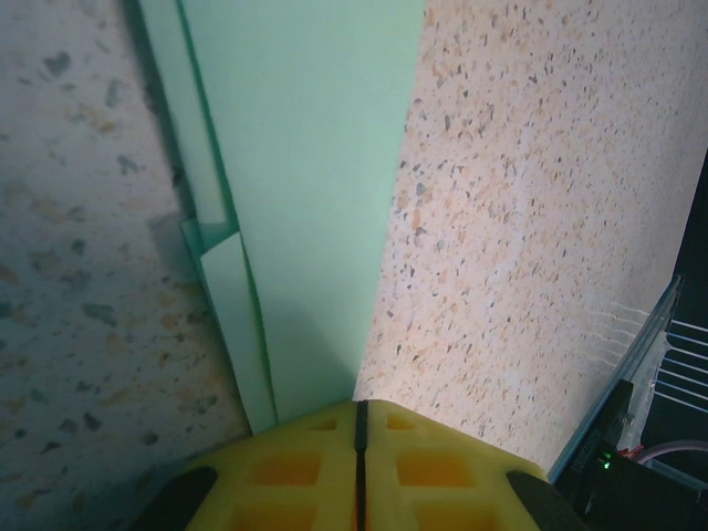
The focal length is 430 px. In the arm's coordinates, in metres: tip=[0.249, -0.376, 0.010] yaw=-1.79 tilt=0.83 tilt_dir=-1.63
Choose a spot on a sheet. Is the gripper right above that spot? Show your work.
Sheet: pixel (304, 167)
Going straight down, the gripper lands at: (350, 416)
Error right in the image: about -0.011 m
Error up in the image: about 0.056 m
Image right, in the arm's axes = (cos(yaw), sin(yaw)) = (cos(-1.79), sin(-1.79)) = (-0.217, -0.976)
Image up, in the arm's axes = (-sin(yaw), cos(yaw)) = (0.976, -0.217)
Move = error right * image right + error up * image up = -0.011 * (-0.217, -0.976) + 0.056 * (0.976, -0.217) = (0.057, -0.001) m
Goal = tip + move = (0.249, -0.376) + (0.057, -0.001) = (0.306, -0.377) m
Length of the move = sqrt(0.057^2 + (-0.001)^2) = 0.057 m
Lined up (within 0.02 m)? 0.057 >= 0.02, so no
